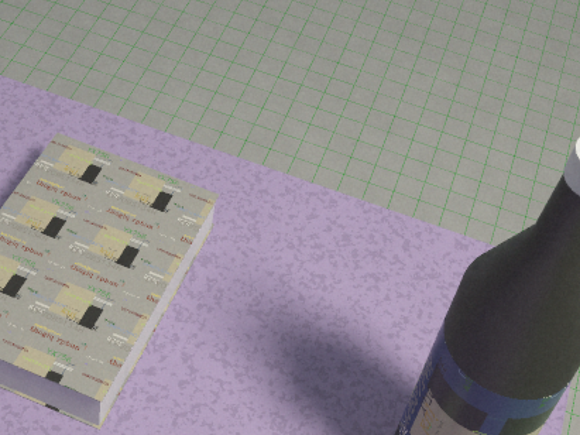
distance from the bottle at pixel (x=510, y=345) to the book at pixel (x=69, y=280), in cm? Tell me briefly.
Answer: 31.3 cm
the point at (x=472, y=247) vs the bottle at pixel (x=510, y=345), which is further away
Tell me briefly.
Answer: The point at (x=472, y=247), by depth.
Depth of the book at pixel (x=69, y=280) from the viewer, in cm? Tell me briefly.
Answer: That's 77.5 cm.
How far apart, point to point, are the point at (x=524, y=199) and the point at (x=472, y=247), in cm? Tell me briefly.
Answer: Best guess: 118.9 cm.
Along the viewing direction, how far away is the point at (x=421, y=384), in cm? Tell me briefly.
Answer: Roughly 69.0 cm.
